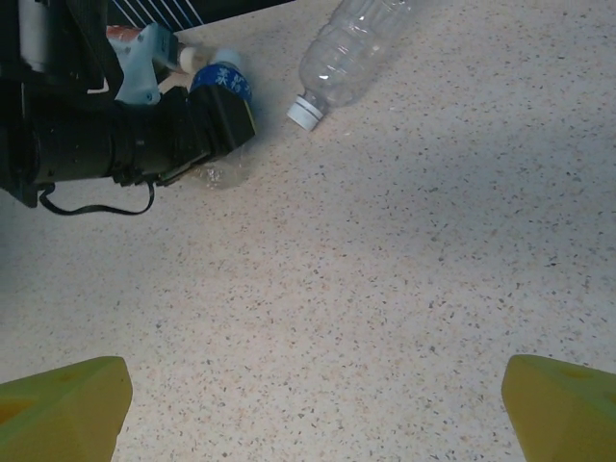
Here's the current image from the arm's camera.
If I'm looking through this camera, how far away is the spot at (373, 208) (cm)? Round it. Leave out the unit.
33

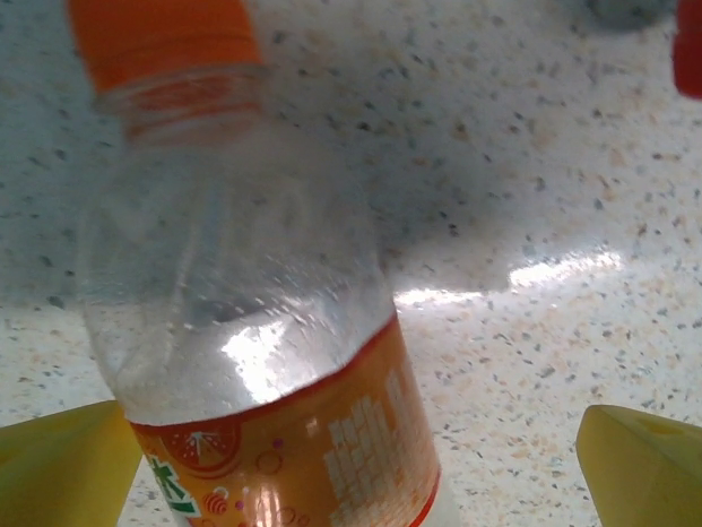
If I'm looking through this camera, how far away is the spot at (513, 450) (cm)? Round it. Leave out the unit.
14

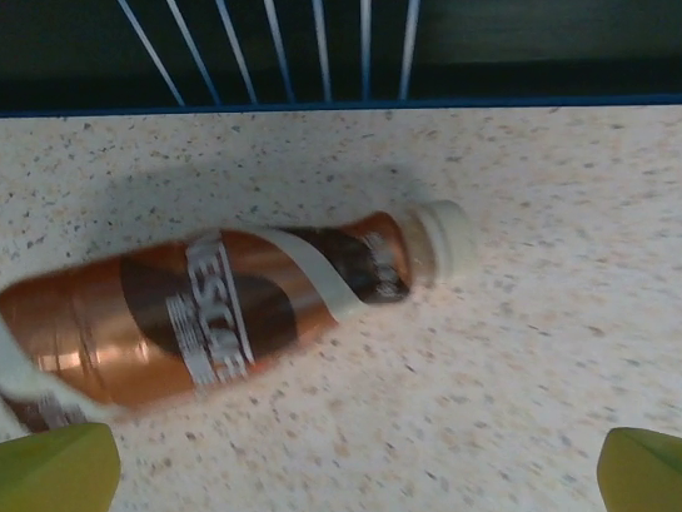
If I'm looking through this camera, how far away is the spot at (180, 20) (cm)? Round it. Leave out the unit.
20

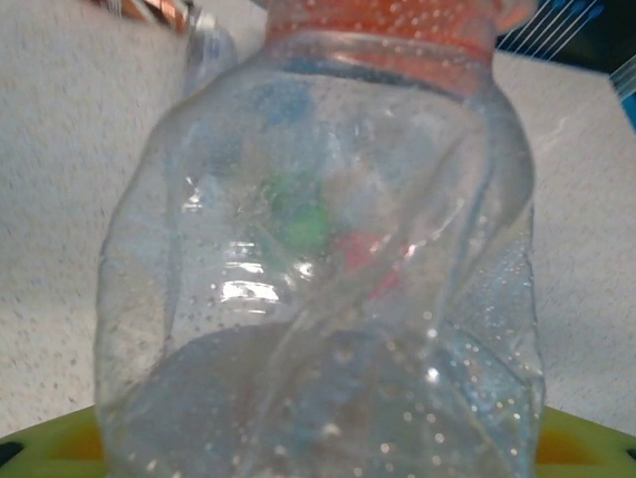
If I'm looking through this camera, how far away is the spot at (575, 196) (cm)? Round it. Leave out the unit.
59

